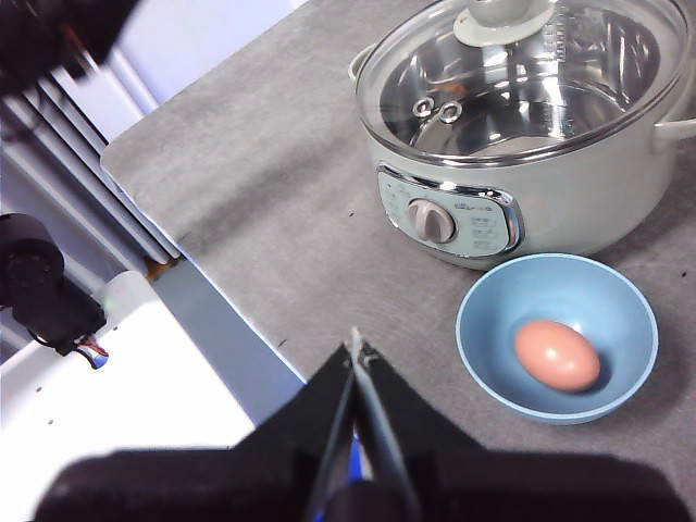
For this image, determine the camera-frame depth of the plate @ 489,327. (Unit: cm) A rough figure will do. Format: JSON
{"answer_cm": 37}

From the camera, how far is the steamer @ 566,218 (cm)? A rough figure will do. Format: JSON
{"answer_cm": 34}

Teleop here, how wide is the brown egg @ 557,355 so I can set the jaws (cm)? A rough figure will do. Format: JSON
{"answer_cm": 4}

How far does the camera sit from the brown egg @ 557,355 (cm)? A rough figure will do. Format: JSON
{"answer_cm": 33}

